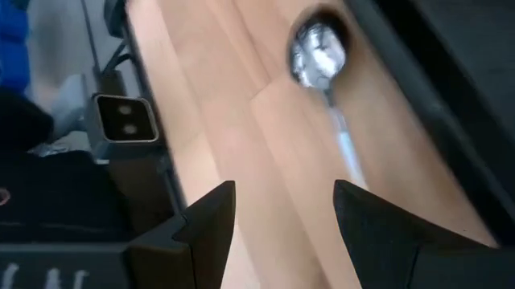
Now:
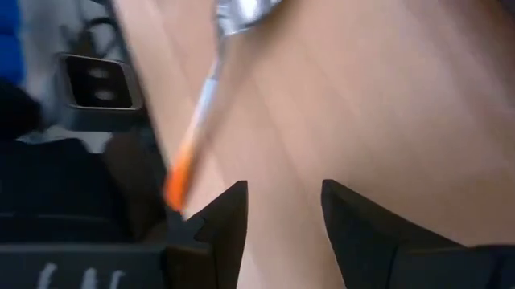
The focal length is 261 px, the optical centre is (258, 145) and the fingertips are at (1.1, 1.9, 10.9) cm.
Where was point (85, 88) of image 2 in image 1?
[113, 124]
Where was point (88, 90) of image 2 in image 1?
[116, 125]
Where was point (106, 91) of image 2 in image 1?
[131, 126]
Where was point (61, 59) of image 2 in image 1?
[94, 99]
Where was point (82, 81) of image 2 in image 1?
[111, 118]
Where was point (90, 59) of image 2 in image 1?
[118, 98]
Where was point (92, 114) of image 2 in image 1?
[122, 147]
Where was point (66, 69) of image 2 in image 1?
[98, 108]
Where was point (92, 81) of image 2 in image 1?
[119, 117]
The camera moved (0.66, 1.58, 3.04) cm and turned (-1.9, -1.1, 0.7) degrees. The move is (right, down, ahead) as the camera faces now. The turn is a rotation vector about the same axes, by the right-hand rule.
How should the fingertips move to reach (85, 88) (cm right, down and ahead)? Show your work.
In image 1: (113, 124)
Lens distortion: small
Without the rotation = (113, 124) rotated by (1.9, 1.1, -0.7) degrees = (119, 117)
Shift in x = 119 − 85 = 34 px
Pixels from centre = 119 − 258 = -139 px
Depth = (focal length × move right − pixels from centre × move ahead) / shift = (261 × 0.66 − (-139) × 3.04) / 34 = (172.26 − (-422.56)) / 34 = 594.82 / 34 = 17.5 cm
Right of the camera ≈ -11.8 cm
Down from the camera ≈ -3.9 cm
From the fingertips = (right, down, depth) − fingertips = (-11.8, -3.9, 17.5) − (1.1, 1.9, 10.9) = (-12.9, -5.8, 6.6) cm
Between the fingers? no
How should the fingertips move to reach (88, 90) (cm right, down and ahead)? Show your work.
In image 1: (116, 125)
Lens distortion: small
Without the rotation = (116, 125) rotated by (1.9, 1.1, -0.7) degrees = (122, 118)
Shift in x = 122 − 88 = 34 px
Pixels from centre = 122 − 258 = -136 px
Depth = (focal length × move right − pixels from centre × move ahead) / shift = (261 × 0.66 − (-136) × 3.04) / 34 = (172.26 − (-413.44)) / 34 = 585.7 / 34 = 17.2 cm
Right of the camera ≈ -11.4 cm
Down from the camera ≈ -3.7 cm
From the fingertips = (right, down, depth) − fingertips = (-11.4, -3.7, 17.2) − (1.1, 1.9, 10.9) = (-12.5, -5.6, 6.3) cm
Between the fingers? no
